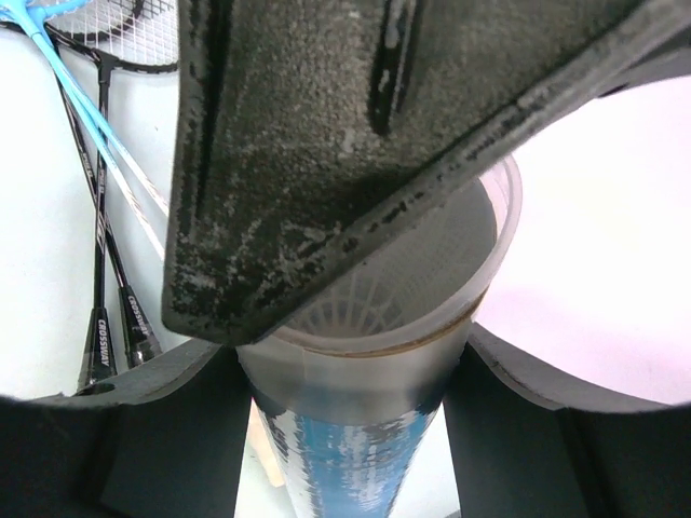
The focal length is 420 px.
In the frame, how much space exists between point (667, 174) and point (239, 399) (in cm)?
58.9

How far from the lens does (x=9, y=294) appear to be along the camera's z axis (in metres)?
0.281

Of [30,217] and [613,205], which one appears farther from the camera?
[613,205]

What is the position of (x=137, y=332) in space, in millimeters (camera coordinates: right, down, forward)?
(-161, 54, 318)

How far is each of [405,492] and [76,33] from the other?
562 mm

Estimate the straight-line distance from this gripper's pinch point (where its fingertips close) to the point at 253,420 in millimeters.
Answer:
255

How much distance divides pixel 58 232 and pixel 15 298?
0.055 metres

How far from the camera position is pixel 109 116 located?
36.1 cm

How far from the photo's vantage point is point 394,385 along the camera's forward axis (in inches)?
3.70

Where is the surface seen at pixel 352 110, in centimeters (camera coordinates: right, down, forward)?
(0.0, -1.7, 4.8)

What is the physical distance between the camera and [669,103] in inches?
20.05

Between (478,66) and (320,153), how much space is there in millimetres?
20

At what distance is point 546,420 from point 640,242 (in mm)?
569

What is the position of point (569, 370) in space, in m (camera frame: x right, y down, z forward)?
(0.299, 0.149, 0.572)

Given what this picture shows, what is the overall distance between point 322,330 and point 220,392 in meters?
0.037

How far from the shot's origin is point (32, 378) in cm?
27.8

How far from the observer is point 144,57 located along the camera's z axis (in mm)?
394

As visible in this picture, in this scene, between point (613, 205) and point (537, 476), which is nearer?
point (537, 476)

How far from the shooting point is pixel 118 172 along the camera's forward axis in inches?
13.14

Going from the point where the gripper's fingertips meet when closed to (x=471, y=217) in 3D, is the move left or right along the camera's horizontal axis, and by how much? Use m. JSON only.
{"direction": "right", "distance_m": 0.026}

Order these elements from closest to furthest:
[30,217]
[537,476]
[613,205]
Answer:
[537,476], [30,217], [613,205]

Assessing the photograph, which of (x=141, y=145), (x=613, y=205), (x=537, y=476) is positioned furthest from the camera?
(x=613, y=205)

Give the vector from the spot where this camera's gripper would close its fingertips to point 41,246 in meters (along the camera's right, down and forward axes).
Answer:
(-0.222, -0.028, 0.151)

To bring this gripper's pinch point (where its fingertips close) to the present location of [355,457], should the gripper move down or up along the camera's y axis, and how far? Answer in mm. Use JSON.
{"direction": "down", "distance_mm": 37}

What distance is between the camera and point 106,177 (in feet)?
1.116

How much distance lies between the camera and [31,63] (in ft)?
1.082

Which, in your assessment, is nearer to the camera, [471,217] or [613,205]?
[471,217]
